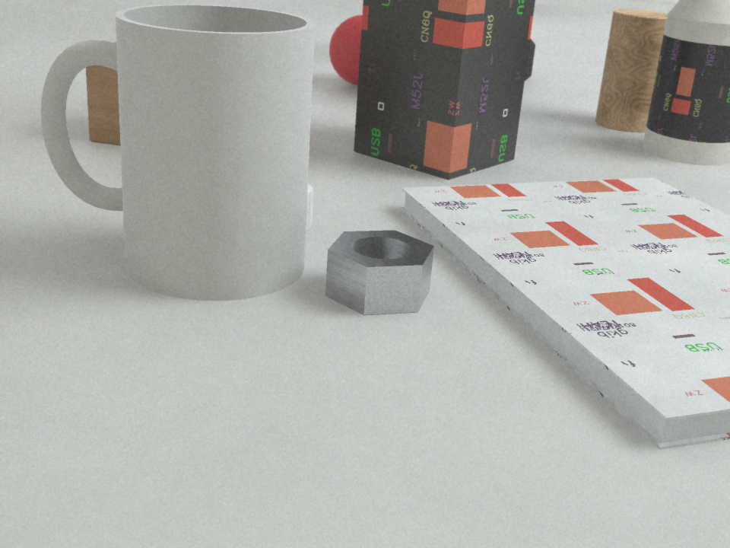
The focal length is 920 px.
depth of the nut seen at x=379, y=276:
35.1 cm
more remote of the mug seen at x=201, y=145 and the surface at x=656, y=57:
The surface at x=656, y=57
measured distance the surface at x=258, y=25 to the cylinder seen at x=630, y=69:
35.9 cm
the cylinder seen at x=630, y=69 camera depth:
65.5 cm
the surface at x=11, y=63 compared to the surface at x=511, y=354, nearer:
The surface at x=511, y=354
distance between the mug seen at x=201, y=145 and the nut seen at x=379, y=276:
8.2 cm
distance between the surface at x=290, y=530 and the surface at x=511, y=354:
12.8 cm
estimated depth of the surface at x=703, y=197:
53.2 cm
